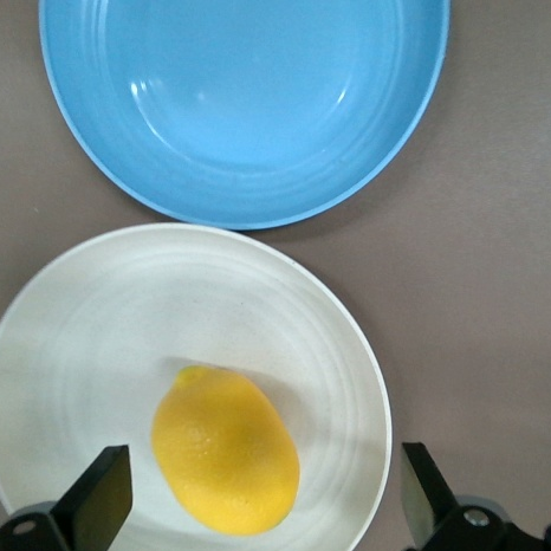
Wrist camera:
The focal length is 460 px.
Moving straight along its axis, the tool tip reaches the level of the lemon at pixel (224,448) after 4.3 cm.
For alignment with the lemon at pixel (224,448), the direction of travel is left.
